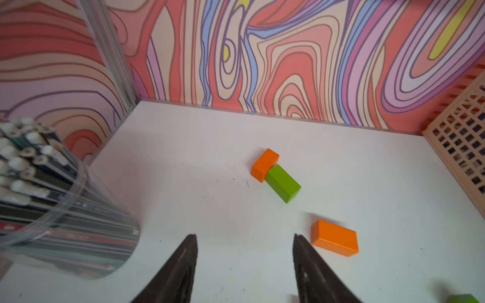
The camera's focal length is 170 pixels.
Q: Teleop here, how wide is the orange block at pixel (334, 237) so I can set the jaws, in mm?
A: ~39 millimetres
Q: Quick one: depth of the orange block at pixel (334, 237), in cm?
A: ~25.5 centimetres
